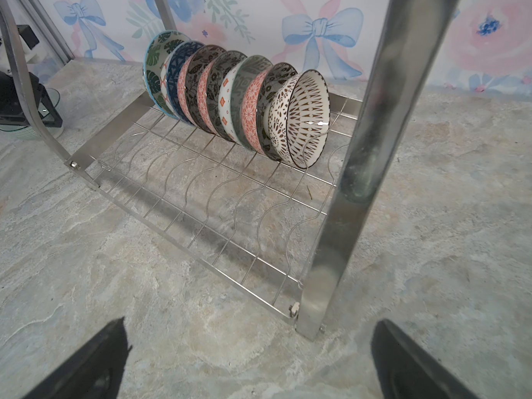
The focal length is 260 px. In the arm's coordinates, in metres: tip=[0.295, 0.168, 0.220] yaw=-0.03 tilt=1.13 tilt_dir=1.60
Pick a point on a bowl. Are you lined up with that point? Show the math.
Bowl: at (168, 39)
Going straight down, the gripper lands at: (273, 375)
Offset right in the image ≈ -0.123 m
Offset up in the image ≈ 0.374 m
Image right, in the arm's axes = (cos(yaw), sin(yaw)) = (cos(-0.03), sin(-0.03)) = (1.000, -0.030)
Image up, in the arm's axes = (-sin(yaw), cos(yaw)) = (0.030, 1.000)
Move = offset right × image right + offset up × image up = -0.123 × (1.000, -0.030) + 0.374 × (0.030, 1.000) = (-0.112, 0.378) m
Goal = tip + move = (0.295, 0.168) + (-0.112, 0.378) = (0.183, 0.546) m
Length of the move = √((-0.112)² + 0.378²) = 0.394 m
Lined up (within 0.02 m)? 0.394 ≥ 0.02, so no
